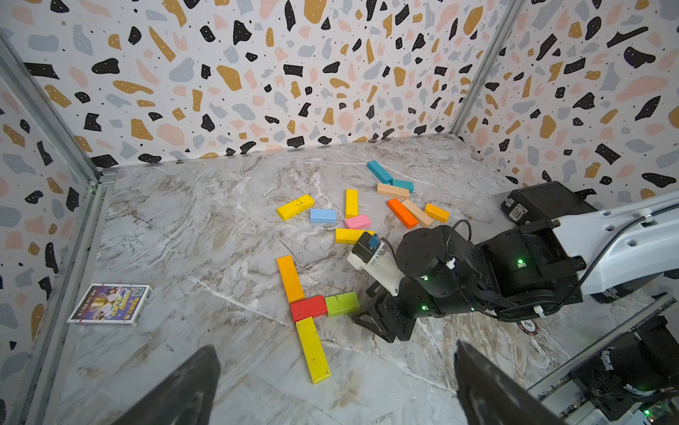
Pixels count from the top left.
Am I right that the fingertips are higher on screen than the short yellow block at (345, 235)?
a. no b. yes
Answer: a. no
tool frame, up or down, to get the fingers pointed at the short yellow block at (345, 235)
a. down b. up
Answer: a. down
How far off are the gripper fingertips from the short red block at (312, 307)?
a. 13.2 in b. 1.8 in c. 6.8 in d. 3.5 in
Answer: a. 13.2 in
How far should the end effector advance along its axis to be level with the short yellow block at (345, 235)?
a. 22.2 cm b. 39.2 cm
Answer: b. 39.2 cm
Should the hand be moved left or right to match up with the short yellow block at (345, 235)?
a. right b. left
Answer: a. right
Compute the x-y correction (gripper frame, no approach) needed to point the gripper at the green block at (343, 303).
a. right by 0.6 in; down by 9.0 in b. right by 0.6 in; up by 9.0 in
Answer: a. right by 0.6 in; down by 9.0 in
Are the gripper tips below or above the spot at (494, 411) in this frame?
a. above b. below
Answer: a. above
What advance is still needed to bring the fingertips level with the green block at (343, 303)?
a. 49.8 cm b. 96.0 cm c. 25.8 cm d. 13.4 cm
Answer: c. 25.8 cm
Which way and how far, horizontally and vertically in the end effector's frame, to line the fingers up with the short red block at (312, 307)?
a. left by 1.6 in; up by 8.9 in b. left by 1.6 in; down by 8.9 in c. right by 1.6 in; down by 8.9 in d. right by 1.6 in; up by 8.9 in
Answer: b. left by 1.6 in; down by 8.9 in
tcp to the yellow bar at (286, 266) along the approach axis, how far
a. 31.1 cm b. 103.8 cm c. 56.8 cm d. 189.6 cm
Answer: a. 31.1 cm
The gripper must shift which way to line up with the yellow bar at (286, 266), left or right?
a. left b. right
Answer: a. left
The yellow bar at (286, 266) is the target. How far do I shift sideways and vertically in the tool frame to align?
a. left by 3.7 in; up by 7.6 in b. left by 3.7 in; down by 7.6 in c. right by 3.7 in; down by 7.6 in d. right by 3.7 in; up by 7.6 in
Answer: b. left by 3.7 in; down by 7.6 in
